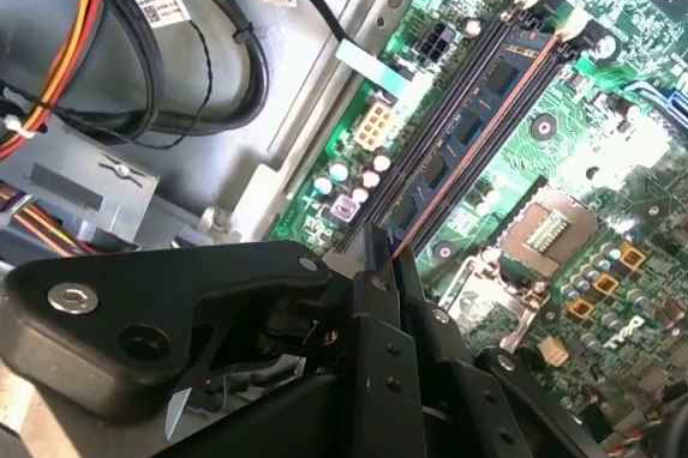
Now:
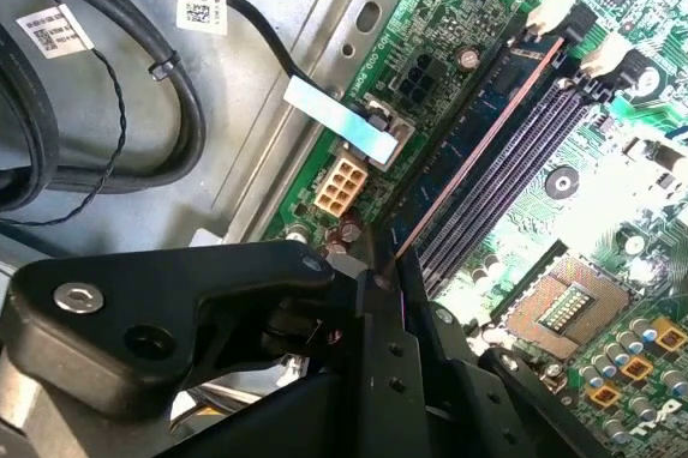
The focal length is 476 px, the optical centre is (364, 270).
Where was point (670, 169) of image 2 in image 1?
[626, 116]
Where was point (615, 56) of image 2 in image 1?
[579, 24]
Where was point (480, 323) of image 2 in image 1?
[480, 245]
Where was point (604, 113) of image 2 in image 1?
[575, 71]
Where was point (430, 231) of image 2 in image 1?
[440, 170]
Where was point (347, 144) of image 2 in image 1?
[381, 91]
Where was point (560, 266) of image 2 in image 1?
[543, 196]
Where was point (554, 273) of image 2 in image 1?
[538, 202]
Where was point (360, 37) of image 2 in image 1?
[390, 13]
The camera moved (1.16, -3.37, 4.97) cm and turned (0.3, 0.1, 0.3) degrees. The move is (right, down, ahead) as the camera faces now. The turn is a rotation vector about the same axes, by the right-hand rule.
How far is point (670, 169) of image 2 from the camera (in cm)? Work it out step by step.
Same point in image 1: (626, 116)
Lens distortion: small
With the camera's turn undone = (626, 116) rotated by (-0.3, -0.1, -0.3) degrees = (624, 118)
Shift in y = 118 - 169 = -51 px
Pixels from centre = 118 - 270 = -152 px
Depth = (focal length × move down - pixels from centre × move ahead) / shift = (476 × (-3.37) - (-152) × 4.97) / (-51) = (-1604.12 - (-755.44)) / (-51) = -848.68 / (-51) = 16.6 cm
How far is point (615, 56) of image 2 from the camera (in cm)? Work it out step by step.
Same point in image 1: (579, 24)
Lens distortion: small
With the camera's turn undone = (579, 24) rotated by (-0.3, -0.1, -0.3) degrees = (576, 26)
Shift in x = 576 - 615 = -39 px
Pixels from centre = 576 - 364 = 212 px
Depth = (focal length × move right - pixels from centre × move ahead) / shift = (476 × 1.16 - 212 × 4.97) / (-39) = (552.16 - 1053.64) / (-39) = -501.48 / (-39) = 12.9 cm
